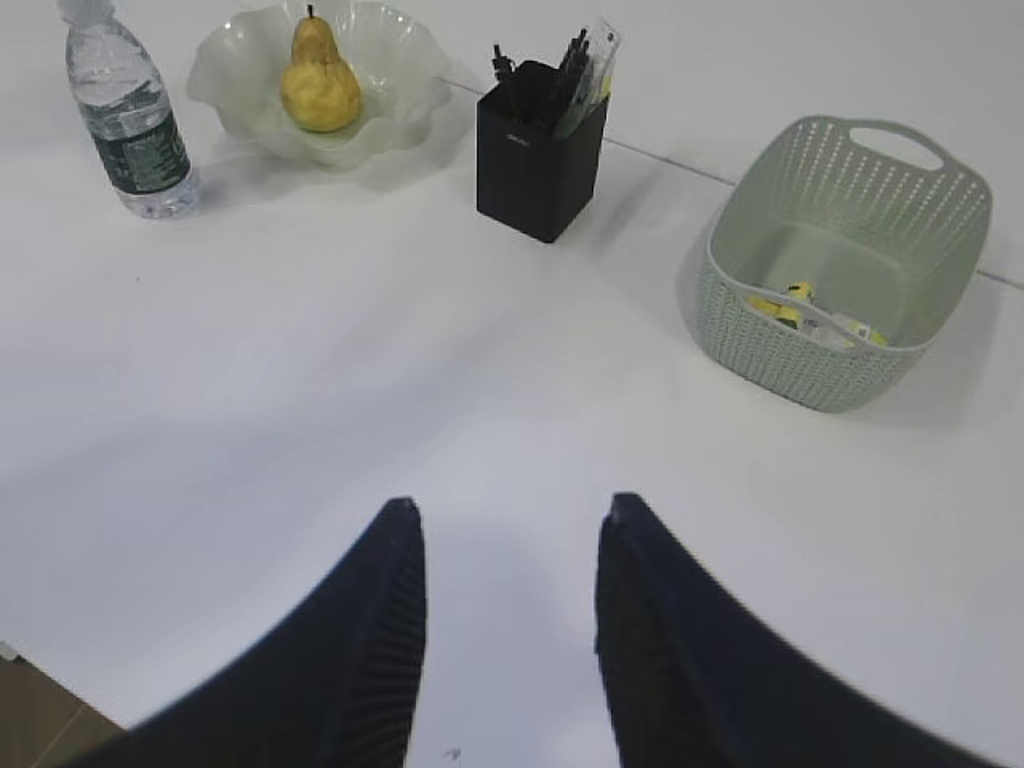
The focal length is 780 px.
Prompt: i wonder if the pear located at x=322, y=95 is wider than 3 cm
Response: Yes.

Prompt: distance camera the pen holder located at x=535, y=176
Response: Depth: 58.4 cm.

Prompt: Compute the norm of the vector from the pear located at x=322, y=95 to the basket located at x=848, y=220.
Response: ~44.3 cm

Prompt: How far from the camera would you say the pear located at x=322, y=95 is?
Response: 66.4 cm.

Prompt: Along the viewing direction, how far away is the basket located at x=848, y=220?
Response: Somewhere near 62.9 cm.

